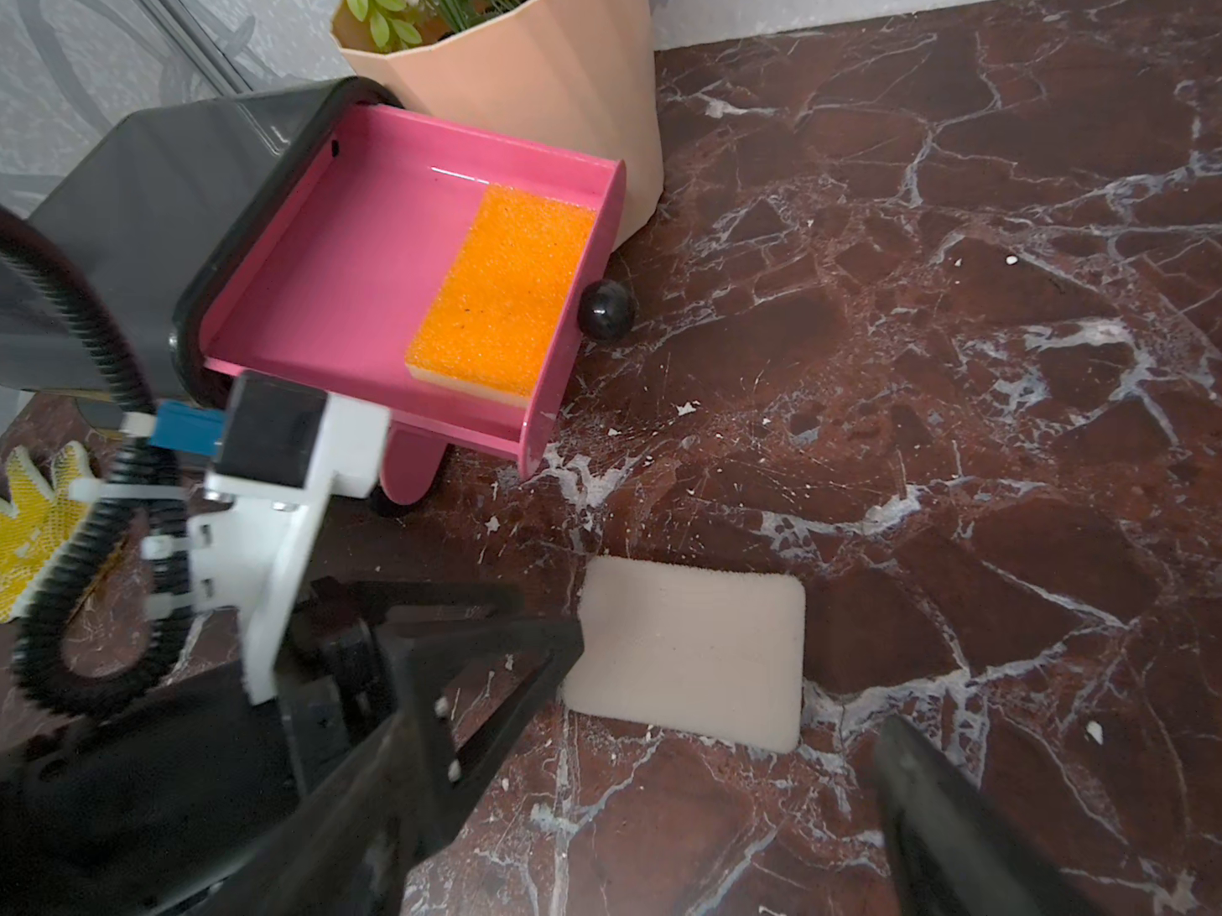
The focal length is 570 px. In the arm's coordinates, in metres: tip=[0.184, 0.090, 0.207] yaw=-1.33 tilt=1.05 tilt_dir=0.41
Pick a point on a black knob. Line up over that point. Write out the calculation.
Black knob: pixel (605, 316)
Going straight down, the gripper lands at: (766, 779)
Error right in the image ≈ -0.048 m
Error up in the image ≈ 0.181 m
Image right, in the arm's axes = (cos(yaw), sin(yaw)) = (cos(-1.33), sin(-1.33)) = (0.238, -0.971)
Image up, in the arm's axes = (-sin(yaw), cos(yaw)) = (0.971, 0.238)
Move = error right * image right + error up * image up = -0.048 * (0.238, -0.971) + 0.181 * (0.971, 0.238) = (0.164, 0.090) m
New position = tip + move = (0.184, 0.090) + (0.164, 0.090) = (0.348, 0.180) m
Length of the move = sqrt(0.164^2 + 0.090^2) = 0.187 m
Already lined up (within 0.02 m)? 0.187 >= 0.02, so no
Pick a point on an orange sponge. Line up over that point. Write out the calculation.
Orange sponge: pixel (483, 340)
Going straight down, the gripper lands at: (766, 779)
Error right in the image ≈ -0.106 m
Error up in the image ≈ 0.169 m
Image right, in the arm's axes = (cos(yaw), sin(yaw)) = (cos(-1.33), sin(-1.33)) = (0.238, -0.971)
Image up, in the arm's axes = (-sin(yaw), cos(yaw)) = (0.971, 0.238)
Move = error right * image right + error up * image up = -0.106 * (0.238, -0.971) + 0.169 * (0.971, 0.238) = (0.139, 0.143) m
New position = tip + move = (0.184, 0.090) + (0.139, 0.143) = (0.323, 0.233) m
Length of the move = sqrt(0.139^2 + 0.143^2) = 0.199 m
Already lined up (within 0.02 m)? 0.199 >= 0.02, so no
